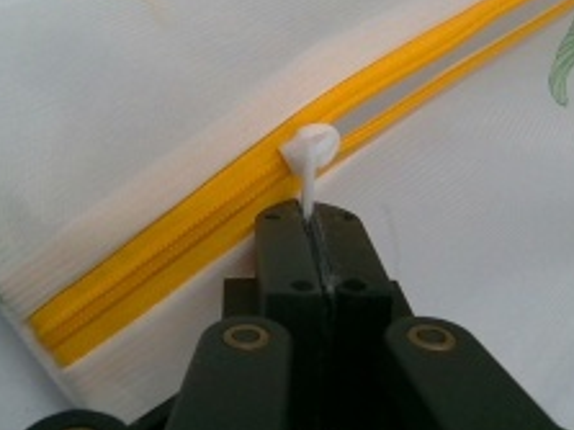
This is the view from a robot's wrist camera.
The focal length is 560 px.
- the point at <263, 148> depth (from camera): 5.2 in
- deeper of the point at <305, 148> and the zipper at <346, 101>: The zipper at <346, 101>
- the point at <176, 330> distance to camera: 4.3 in
